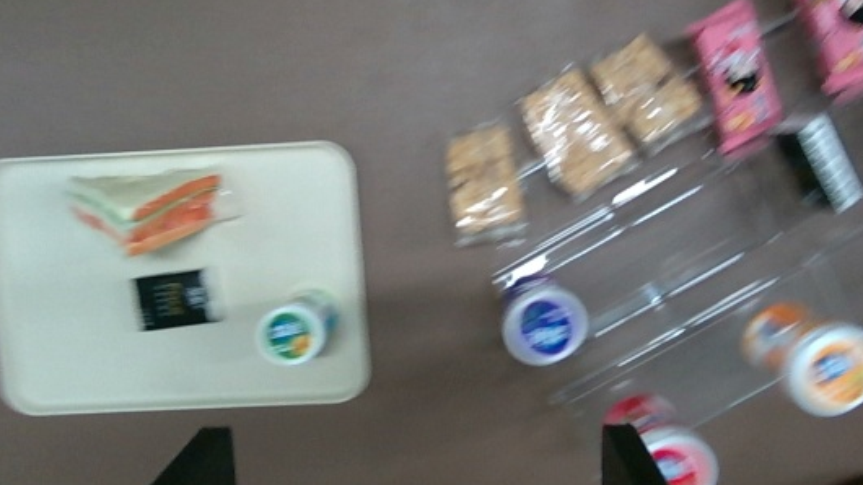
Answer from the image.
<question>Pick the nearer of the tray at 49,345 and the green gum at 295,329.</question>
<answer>That's the green gum.</answer>
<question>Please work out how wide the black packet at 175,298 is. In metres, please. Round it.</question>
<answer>Around 0.07 metres across.</answer>
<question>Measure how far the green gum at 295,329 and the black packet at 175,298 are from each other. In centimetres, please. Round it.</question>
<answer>~15 centimetres</answer>
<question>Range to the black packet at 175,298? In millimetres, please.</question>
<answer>Roughly 613 millimetres from the viewpoint.</answer>
